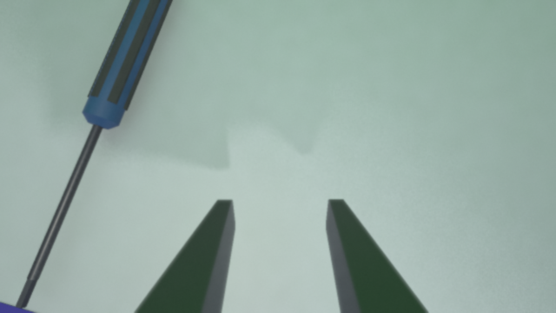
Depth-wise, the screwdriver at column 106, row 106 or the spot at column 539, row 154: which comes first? The screwdriver at column 106, row 106.
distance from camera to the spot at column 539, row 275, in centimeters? 14.1 cm.
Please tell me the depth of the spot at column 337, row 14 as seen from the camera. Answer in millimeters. 146 mm.
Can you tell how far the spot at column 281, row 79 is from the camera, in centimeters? 13.6 cm.
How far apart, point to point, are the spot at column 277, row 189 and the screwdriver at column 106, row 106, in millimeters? 79 mm.
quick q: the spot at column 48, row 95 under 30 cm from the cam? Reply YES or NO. YES.
